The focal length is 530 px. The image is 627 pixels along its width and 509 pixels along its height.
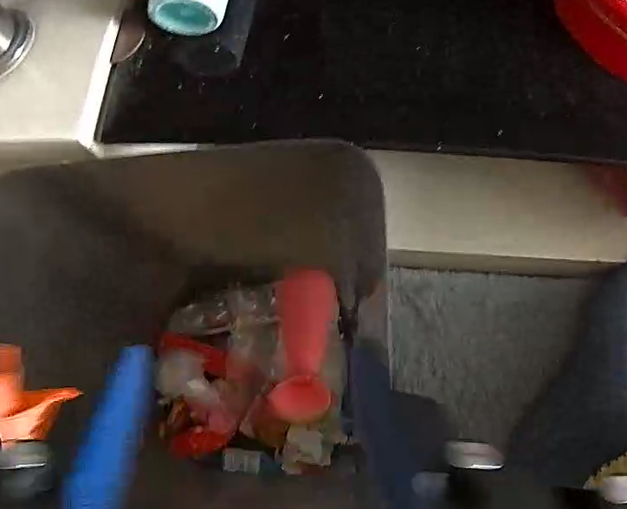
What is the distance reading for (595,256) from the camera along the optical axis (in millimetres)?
365

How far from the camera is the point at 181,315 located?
16.47 inches

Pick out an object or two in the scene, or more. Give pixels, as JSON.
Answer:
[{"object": "red cone-shaped wrapper", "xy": [300, 348]}]

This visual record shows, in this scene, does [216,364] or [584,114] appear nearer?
[584,114]

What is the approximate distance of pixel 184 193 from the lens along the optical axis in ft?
0.853

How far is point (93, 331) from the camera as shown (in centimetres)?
32.6

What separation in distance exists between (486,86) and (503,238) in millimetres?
169

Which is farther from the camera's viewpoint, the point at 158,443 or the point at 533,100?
the point at 158,443

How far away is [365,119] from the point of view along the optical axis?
232 mm

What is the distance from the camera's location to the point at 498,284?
415 millimetres

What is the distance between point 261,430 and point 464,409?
0.522 ft

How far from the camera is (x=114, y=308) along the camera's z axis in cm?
35.0

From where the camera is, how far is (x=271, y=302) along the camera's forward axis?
0.402m

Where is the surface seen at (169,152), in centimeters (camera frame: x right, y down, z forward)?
(-6.2, -4.4, 22.1)

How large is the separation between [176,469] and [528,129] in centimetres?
32.1

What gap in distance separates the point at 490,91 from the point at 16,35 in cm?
25.3

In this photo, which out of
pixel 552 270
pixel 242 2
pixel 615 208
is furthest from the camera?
pixel 552 270

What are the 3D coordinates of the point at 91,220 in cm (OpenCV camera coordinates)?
(-13.0, -1.9, 29.3)
